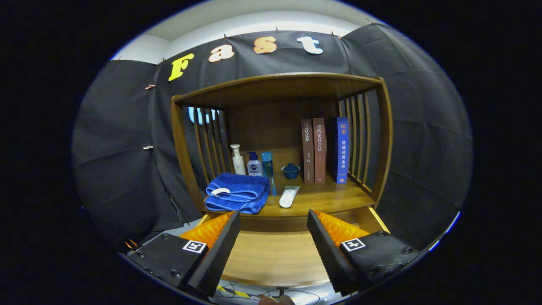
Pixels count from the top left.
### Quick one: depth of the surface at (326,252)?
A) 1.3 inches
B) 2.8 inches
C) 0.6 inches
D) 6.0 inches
B) 2.8 inches

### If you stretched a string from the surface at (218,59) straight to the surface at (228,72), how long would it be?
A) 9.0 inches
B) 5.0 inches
A) 9.0 inches

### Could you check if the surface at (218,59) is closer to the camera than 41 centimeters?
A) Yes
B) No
B) No

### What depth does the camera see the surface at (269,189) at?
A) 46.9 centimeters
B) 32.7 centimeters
A) 46.9 centimeters

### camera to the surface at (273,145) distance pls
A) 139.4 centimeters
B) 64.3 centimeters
B) 64.3 centimeters

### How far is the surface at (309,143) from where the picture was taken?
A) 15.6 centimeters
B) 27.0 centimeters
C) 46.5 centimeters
C) 46.5 centimeters

